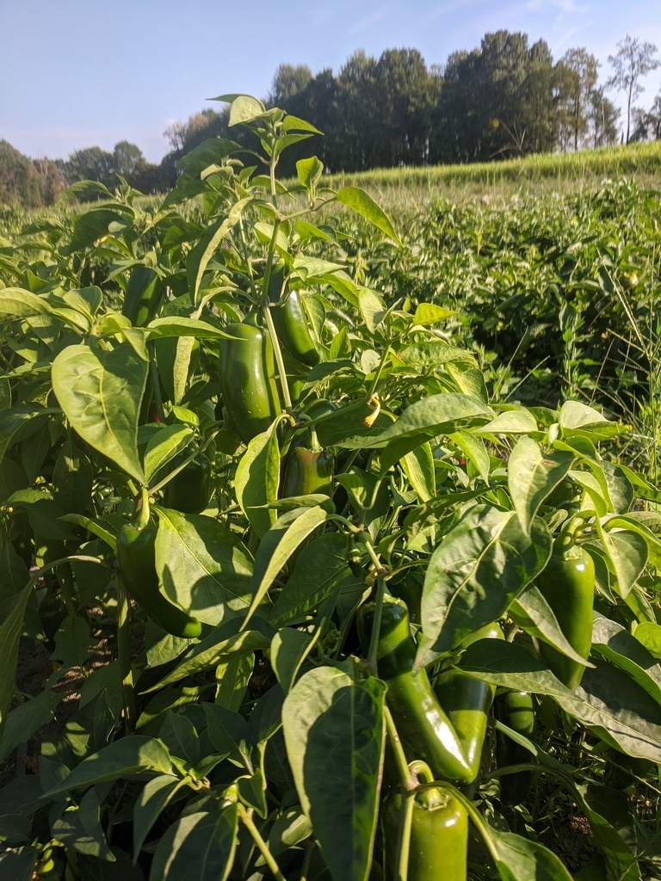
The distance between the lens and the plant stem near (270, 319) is 540 mm.
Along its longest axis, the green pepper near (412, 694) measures 105 mm.
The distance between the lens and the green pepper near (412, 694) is 423 mm.
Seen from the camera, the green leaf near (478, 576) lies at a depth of 400 mm.
